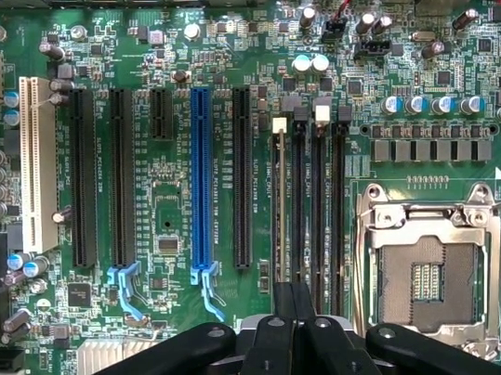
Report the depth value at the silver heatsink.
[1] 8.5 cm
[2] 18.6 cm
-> 2
